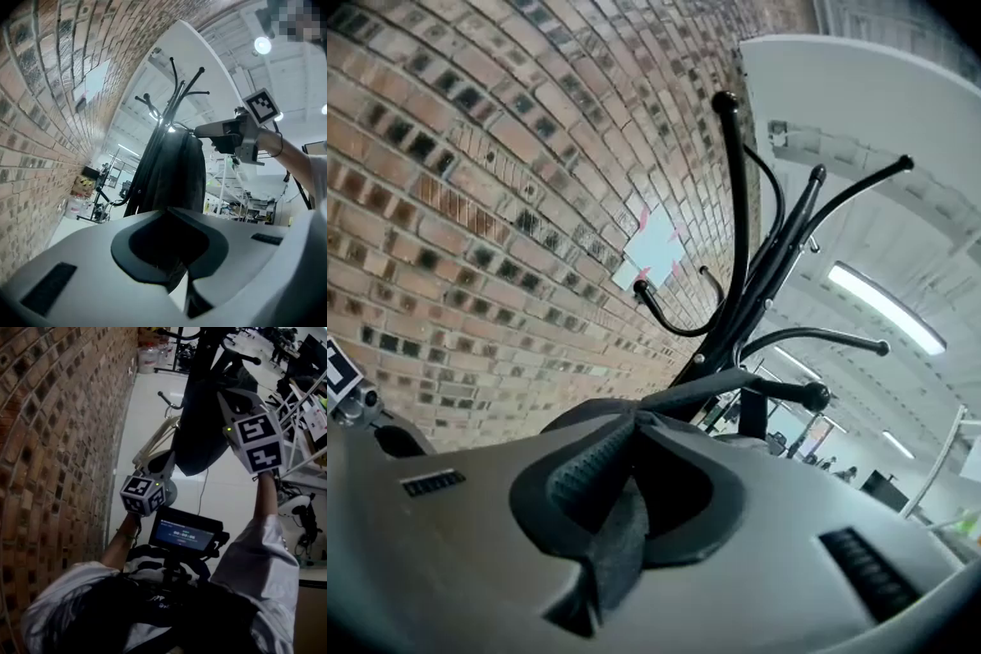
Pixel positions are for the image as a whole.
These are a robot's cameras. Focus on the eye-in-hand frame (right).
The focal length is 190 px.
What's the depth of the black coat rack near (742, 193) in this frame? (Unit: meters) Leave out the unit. 0.137
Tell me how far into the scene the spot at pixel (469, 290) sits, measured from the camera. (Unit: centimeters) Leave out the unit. 33.7
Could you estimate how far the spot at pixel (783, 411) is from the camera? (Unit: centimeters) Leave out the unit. 430.4
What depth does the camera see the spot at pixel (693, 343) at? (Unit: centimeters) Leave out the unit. 164.4
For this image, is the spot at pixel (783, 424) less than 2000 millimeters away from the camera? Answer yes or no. no
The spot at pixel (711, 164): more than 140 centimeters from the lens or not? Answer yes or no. no
